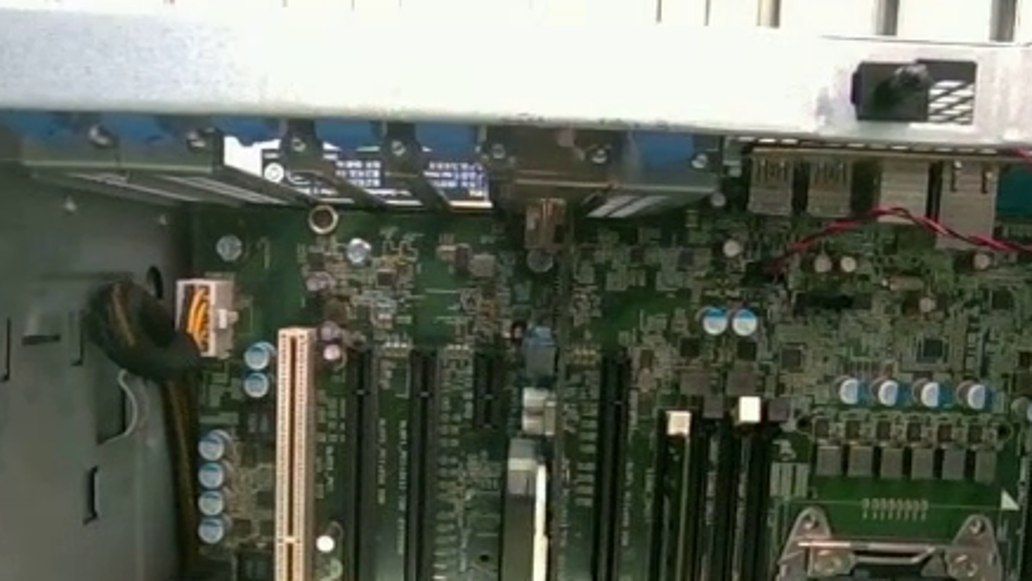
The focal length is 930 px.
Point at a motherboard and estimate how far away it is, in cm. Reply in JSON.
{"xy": [712, 438], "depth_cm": 30.1}
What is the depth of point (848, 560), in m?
0.307
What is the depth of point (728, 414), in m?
0.299
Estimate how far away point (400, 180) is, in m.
0.212
